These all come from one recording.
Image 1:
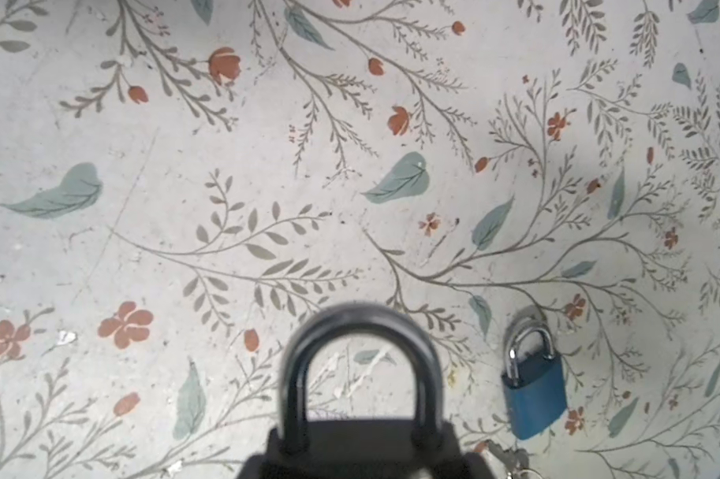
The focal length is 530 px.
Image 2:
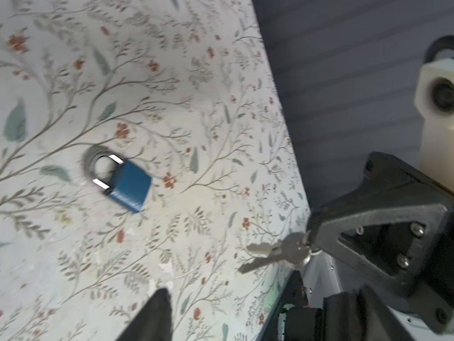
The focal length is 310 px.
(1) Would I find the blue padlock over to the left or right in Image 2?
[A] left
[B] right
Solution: A
